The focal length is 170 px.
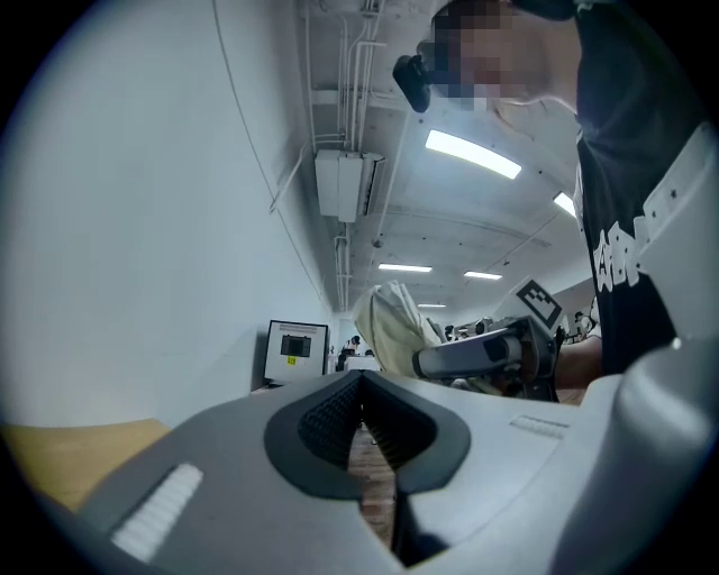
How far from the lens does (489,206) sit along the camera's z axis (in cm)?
251.3

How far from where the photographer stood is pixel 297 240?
1.895 meters

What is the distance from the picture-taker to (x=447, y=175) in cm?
215.7

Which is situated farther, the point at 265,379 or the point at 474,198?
the point at 474,198

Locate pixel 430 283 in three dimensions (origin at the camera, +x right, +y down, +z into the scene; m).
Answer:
(2.480, -0.084, 5.683)

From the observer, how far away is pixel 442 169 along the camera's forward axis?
2.075 meters

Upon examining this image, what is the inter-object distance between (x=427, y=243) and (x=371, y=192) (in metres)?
2.436

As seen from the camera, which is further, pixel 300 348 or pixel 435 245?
pixel 435 245

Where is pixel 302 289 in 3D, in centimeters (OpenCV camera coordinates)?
(-80.9, 4.5, 230.2)

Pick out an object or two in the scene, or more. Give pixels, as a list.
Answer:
- umbrella (392,325)

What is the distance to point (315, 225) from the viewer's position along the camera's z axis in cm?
288.1

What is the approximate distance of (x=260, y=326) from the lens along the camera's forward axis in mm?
1118

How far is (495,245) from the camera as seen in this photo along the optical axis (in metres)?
3.551

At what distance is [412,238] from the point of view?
3822mm

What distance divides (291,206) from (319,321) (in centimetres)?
268.8

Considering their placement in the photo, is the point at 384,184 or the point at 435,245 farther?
the point at 435,245

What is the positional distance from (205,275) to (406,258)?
4.514 m

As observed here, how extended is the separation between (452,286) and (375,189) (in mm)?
4922
